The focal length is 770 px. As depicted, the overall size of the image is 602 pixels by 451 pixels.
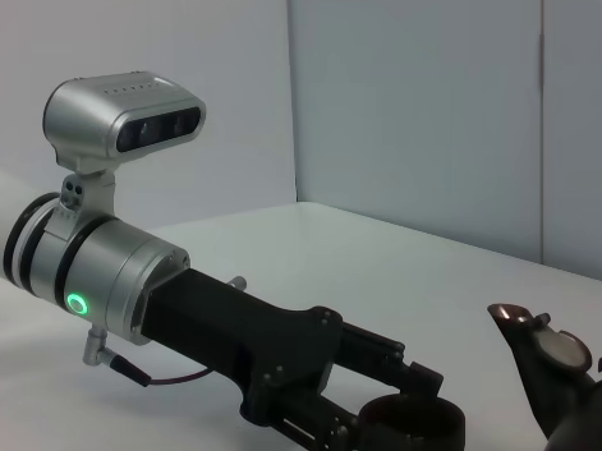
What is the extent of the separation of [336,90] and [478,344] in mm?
451

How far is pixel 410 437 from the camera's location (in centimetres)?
35.8

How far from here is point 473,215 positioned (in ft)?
2.538

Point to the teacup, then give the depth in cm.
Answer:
(413, 442), 35.7 cm

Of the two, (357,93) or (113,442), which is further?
(357,93)

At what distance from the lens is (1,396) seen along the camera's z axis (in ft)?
1.597

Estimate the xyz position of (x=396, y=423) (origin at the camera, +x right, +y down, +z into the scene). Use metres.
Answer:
(0.048, 0.099, 0.393)

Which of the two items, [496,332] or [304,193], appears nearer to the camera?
[496,332]

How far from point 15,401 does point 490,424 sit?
0.926 ft

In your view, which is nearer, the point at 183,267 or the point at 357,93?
the point at 183,267

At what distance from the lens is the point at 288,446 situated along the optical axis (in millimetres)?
413

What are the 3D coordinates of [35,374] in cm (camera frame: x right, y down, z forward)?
(-17.7, 9.9, 51.6)

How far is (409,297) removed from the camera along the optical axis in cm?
63.3

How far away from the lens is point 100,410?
0.462m

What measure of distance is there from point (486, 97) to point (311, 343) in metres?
0.428

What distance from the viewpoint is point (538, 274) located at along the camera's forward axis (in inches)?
26.71

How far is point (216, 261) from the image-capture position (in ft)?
2.504

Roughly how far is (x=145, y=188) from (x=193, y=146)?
0.254 ft
